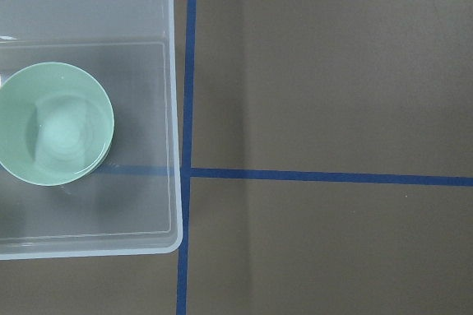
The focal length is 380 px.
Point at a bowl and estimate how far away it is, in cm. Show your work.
Position in the image: (51, 119)
Opposite edges: (50, 62), (50, 185)
Span in pixels = 185 − 62 = 123 px
Physical span ≈ 11.8 cm
Depth = focal length × physical span / span in pixels = 380 × 11.8 / 123 = 36.5 cm
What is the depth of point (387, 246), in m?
0.41
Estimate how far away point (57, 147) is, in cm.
40.2
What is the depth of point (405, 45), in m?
0.43
